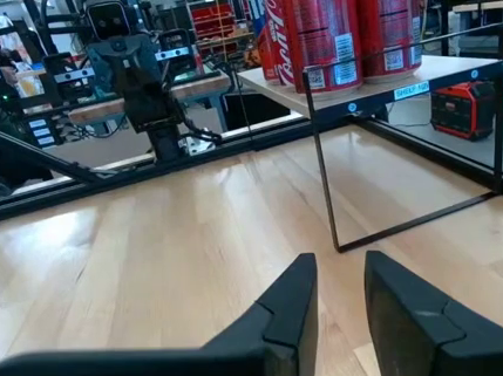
the red cola can located at 319,19 along-axis offset from the gripper tips: 25.0 cm
Wrist camera up/down from the gripper's centerline toward the red cola can located at 319,19: up
